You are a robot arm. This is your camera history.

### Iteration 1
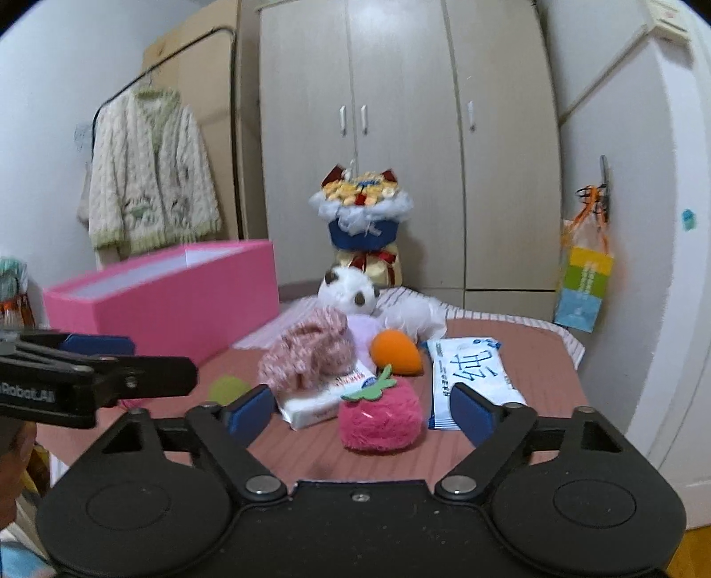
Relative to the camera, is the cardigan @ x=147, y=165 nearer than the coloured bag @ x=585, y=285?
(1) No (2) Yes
1

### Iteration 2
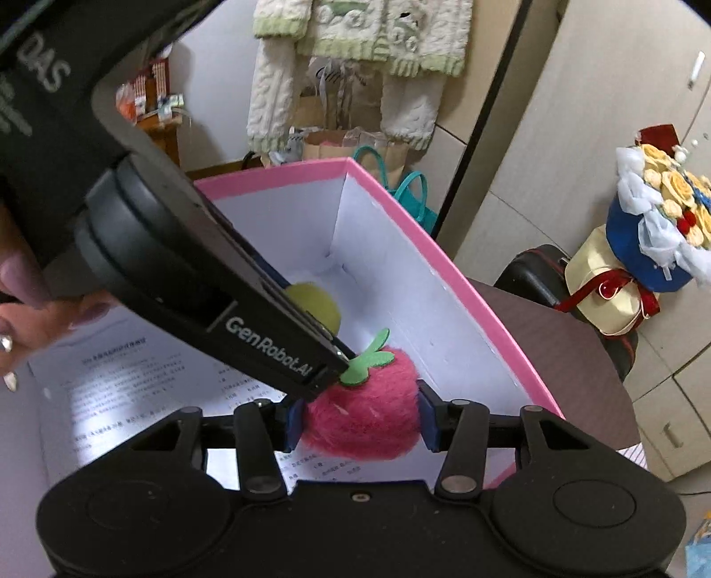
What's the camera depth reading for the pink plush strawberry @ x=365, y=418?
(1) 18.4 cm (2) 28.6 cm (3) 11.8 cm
3
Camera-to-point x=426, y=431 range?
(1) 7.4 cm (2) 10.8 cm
2
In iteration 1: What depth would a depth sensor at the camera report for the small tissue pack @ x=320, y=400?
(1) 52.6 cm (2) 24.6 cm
2

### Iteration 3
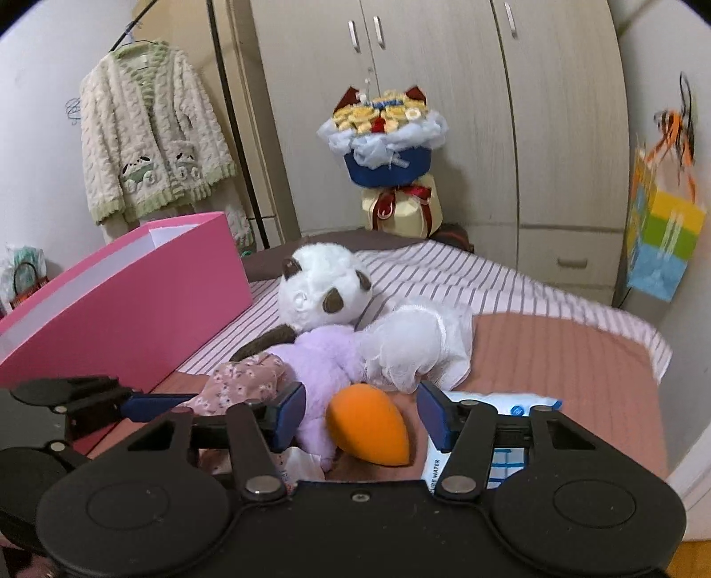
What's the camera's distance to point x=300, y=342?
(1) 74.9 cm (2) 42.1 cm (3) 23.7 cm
3
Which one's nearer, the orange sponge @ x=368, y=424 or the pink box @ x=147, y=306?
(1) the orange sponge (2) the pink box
1
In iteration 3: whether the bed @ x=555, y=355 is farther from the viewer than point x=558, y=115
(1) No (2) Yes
1
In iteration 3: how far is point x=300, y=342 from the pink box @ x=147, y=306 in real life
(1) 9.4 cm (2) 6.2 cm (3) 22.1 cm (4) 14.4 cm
4

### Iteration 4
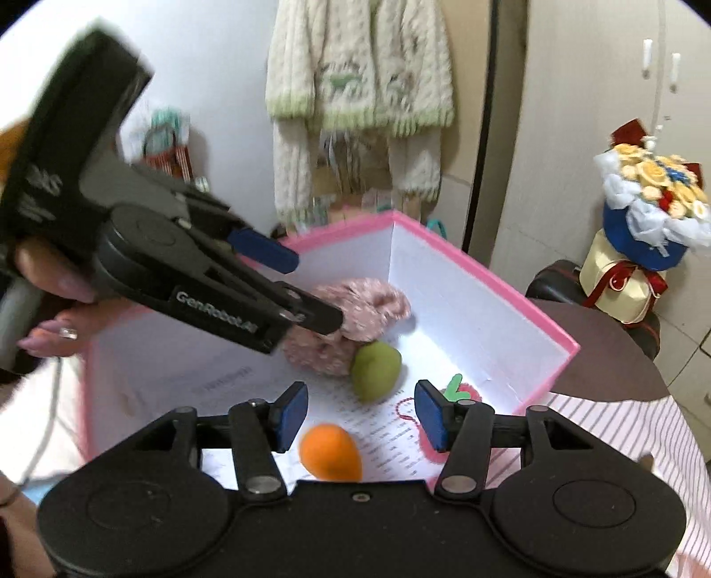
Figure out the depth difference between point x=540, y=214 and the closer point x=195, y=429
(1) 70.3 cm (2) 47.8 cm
1
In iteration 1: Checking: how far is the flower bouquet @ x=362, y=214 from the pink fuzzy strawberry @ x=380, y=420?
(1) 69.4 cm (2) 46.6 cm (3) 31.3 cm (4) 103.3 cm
1
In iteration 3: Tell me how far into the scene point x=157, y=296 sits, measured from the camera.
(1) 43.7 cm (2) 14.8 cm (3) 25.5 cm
3
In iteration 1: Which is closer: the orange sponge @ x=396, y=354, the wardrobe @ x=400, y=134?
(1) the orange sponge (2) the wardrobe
1
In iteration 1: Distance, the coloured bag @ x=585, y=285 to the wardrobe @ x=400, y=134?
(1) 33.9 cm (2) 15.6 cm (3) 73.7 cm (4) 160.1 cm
3
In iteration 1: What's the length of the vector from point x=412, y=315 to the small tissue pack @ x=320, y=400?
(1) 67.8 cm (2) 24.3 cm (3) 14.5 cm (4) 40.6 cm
3
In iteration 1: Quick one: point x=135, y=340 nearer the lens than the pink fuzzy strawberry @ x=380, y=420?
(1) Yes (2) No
2
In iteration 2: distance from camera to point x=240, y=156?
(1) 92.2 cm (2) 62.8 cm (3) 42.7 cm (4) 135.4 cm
4
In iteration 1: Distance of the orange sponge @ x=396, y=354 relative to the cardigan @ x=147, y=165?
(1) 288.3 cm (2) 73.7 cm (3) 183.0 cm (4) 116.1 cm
4
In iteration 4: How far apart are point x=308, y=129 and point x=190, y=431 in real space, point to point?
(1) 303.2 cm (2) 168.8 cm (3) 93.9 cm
3
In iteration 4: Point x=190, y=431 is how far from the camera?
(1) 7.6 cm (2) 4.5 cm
1
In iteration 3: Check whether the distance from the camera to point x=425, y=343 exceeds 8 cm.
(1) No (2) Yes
2
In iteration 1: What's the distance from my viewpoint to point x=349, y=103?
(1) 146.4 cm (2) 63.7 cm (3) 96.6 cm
3
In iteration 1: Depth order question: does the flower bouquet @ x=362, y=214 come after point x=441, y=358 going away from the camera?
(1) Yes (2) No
1
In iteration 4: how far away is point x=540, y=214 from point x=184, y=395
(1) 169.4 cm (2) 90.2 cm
2
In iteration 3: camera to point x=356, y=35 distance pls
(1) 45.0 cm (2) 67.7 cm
2
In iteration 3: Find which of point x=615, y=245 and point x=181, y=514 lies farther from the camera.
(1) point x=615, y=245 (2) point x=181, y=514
1
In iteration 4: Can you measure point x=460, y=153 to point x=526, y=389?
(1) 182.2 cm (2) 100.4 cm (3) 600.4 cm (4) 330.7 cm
2
